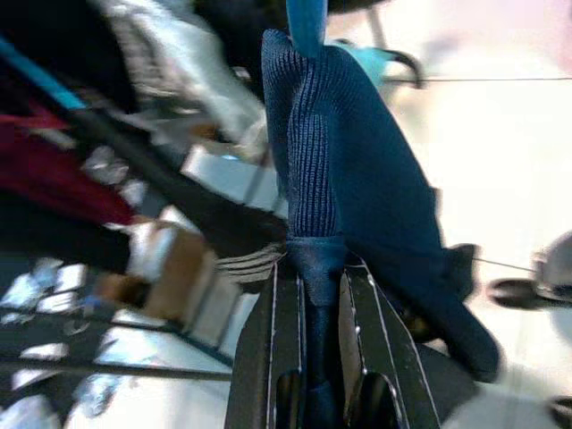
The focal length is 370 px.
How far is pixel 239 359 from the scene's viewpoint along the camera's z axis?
7.2 centimetres

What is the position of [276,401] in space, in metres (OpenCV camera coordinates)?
(-0.002, 0.034, 0.065)

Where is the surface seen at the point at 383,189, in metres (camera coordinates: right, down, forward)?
(0.031, -0.008, 0.118)

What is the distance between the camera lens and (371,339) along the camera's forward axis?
0.071 metres

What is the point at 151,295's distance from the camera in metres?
0.915

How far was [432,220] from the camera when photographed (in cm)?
14.0

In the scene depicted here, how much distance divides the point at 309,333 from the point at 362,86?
7.1cm

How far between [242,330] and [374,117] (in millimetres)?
78

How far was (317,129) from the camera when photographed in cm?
9.4

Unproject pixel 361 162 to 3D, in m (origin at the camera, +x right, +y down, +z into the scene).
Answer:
(0.024, -0.016, 0.116)

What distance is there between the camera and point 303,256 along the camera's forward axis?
0.087 m

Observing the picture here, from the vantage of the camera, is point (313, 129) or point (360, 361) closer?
point (360, 361)

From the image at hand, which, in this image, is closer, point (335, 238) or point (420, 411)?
point (420, 411)

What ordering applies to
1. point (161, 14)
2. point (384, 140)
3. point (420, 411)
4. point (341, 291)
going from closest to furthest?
point (420, 411), point (341, 291), point (384, 140), point (161, 14)

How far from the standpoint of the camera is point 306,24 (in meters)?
0.088

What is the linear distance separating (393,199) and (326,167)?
0.128 feet

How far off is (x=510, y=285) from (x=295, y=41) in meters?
0.867

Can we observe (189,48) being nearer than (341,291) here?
No

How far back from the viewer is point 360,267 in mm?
89

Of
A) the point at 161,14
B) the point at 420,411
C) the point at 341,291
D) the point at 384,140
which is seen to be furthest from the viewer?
the point at 161,14

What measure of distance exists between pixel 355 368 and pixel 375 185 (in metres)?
0.064

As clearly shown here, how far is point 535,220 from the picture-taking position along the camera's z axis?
2.758ft
